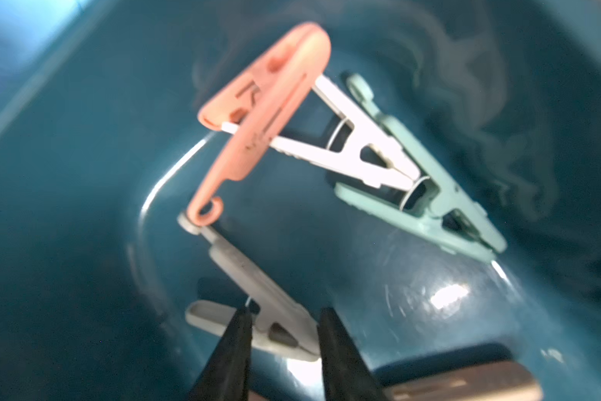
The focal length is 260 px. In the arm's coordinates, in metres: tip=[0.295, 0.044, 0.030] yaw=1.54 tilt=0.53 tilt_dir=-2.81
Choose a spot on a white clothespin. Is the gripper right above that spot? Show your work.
White clothespin: pixel (285, 328)
Where the gripper would land: (297, 298)
Gap right in the picture: about -0.005 m
Gap up in the picture: about -0.009 m
Picture right, in the arm's axes = (cos(yaw), sin(yaw)) = (cos(1.54), sin(1.54)) = (0.031, 1.000)
Picture up, in the arm's axes = (-sin(yaw), cos(yaw)) = (-1.000, 0.031)
Move = gap right * picture right + gap up * picture up = -0.005 * (0.031, 1.000) + (-0.009) * (-1.000, 0.031) = (0.009, -0.005) m
Goal = tip + move = (0.295, 0.044) + (0.009, -0.005) = (0.304, 0.039) m
Length of the move = sqrt(0.009^2 + (-0.005)^2) = 0.010 m
Lined up (within 0.02 m)? 0.010 < 0.02, so yes
